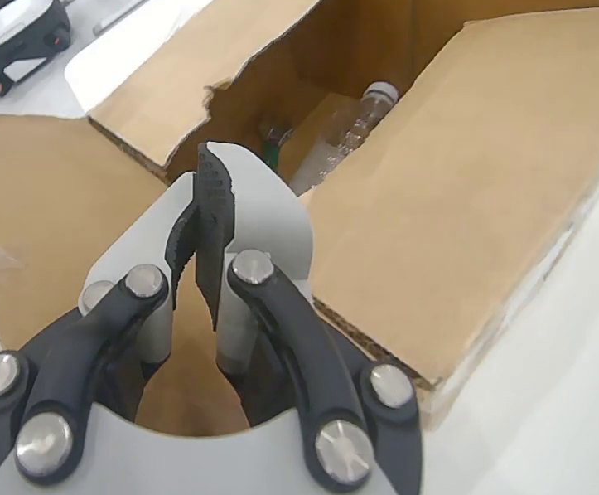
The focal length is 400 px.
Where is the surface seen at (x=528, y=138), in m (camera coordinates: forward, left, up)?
(0.201, -0.105, 0.050)

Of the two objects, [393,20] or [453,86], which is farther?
[393,20]

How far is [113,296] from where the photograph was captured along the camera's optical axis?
0.078 m

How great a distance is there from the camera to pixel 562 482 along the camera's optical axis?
277 mm

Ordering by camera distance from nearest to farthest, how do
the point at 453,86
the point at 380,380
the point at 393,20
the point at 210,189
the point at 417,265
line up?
the point at 380,380
the point at 210,189
the point at 417,265
the point at 453,86
the point at 393,20

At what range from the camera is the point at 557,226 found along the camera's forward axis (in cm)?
17.9

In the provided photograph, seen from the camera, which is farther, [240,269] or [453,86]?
[453,86]

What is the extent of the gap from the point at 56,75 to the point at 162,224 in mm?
2239

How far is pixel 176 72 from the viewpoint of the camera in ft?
0.913

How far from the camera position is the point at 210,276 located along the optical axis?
0.366ft

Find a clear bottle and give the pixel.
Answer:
(351, 129)

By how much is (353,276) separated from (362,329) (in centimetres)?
2.5

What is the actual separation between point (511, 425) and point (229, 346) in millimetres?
262

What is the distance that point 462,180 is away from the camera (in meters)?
0.200

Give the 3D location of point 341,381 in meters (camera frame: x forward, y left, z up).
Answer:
(0.073, -0.006, -0.022)

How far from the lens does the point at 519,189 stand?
0.619ft

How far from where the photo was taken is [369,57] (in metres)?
0.366

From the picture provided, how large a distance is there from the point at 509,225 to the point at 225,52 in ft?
0.683
